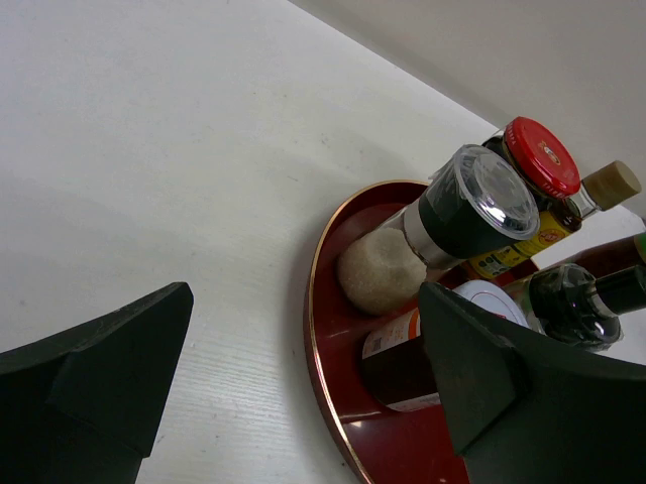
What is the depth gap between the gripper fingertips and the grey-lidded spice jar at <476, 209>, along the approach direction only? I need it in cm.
6.0
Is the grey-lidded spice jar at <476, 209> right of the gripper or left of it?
right
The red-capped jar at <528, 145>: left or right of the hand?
right
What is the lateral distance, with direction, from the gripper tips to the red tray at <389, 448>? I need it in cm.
5.3 right
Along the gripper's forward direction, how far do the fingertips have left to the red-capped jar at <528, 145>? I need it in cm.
13.2
